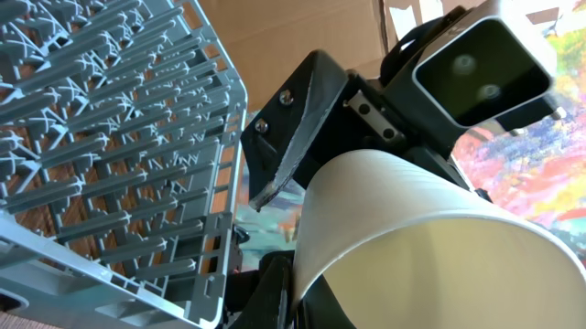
Q: Checking: how far is pixel (555, 168) from my camera right now? Use a full sentence.
A: From the lens, pixel (555, 168) is about 1.134 m away.
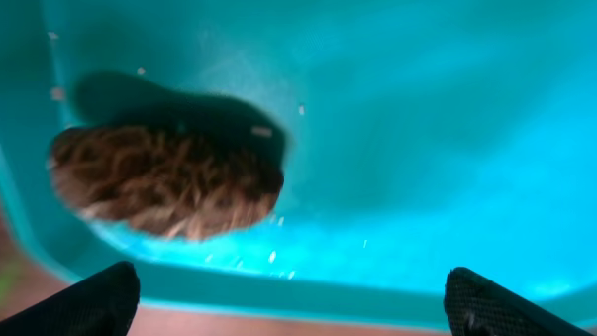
Q: Checking: how far is pixel (322, 137) from my camera right now? Use a full sentence.
A: From the lens, pixel (322, 137) is about 0.106 m away.
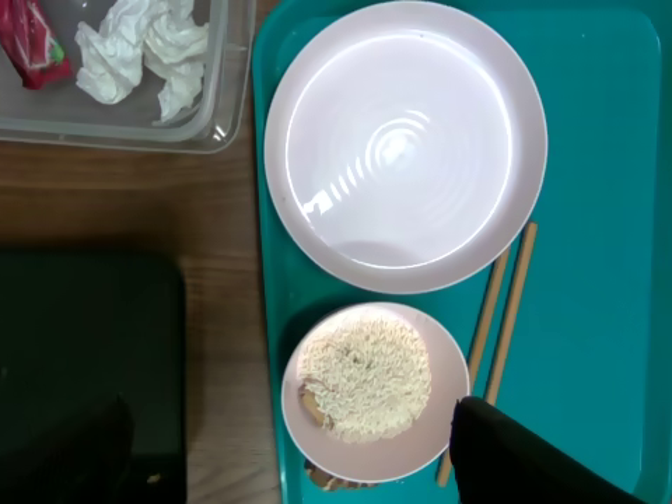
Q: Checking: how far is pixel (503, 406) from my camera right now? Use a full sentence.
A: From the lens, pixel (503, 406) is about 0.355 m away.
